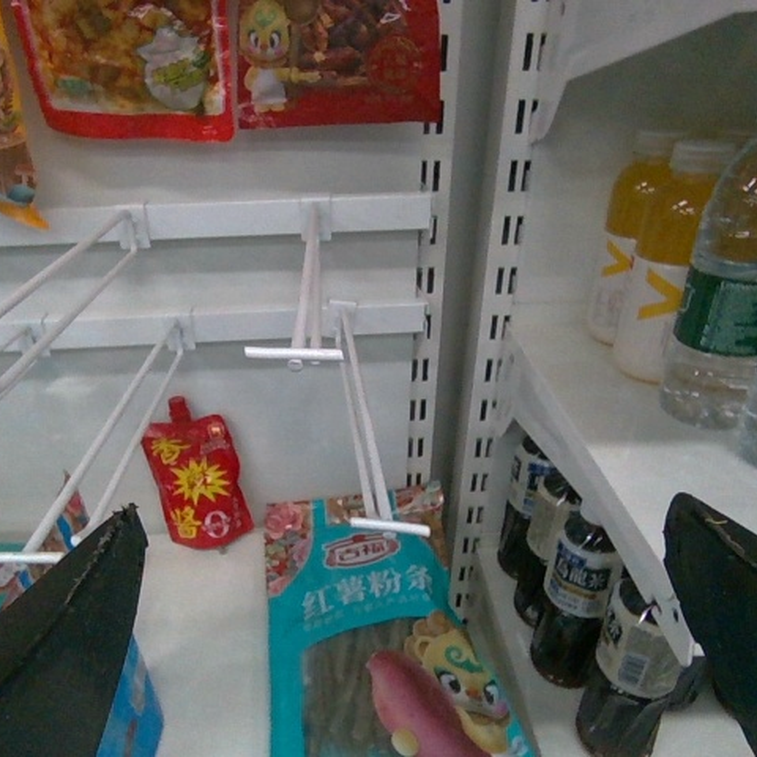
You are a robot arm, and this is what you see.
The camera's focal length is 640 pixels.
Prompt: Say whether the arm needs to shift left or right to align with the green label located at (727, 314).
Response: right

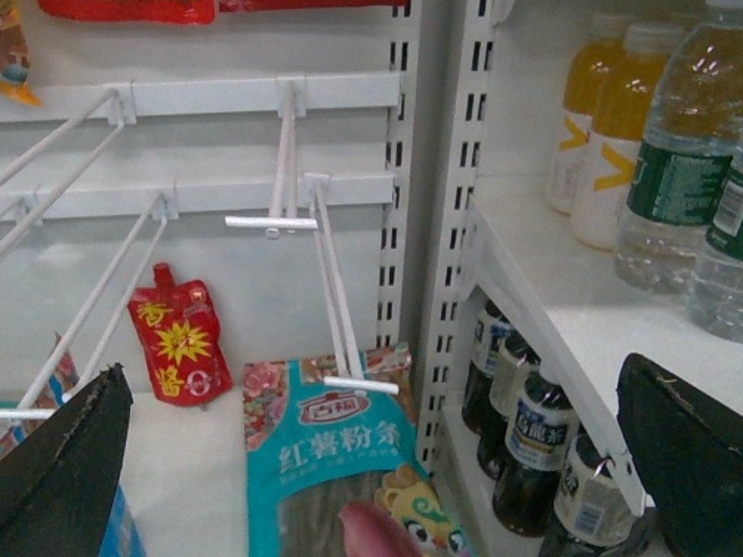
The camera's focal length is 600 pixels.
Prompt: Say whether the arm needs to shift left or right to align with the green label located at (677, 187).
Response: right

